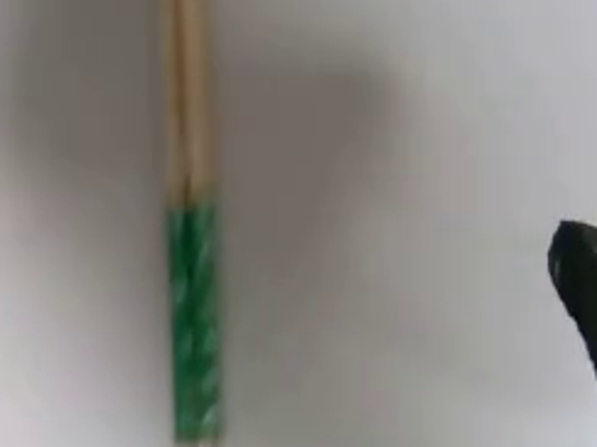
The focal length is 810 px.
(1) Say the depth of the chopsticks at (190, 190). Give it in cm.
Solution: Close to 23.7 centimeters.
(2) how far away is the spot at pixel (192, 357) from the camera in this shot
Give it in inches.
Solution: It's 9.2 inches away.
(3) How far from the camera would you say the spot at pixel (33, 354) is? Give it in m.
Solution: Estimated at 0.232 meters.
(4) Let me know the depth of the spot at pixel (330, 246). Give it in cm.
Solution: Maybe 24.1 centimeters.
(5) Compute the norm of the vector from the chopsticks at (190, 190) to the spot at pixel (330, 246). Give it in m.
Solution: Somewhere around 0.045 meters.
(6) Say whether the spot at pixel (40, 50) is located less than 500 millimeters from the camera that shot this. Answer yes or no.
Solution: Yes.
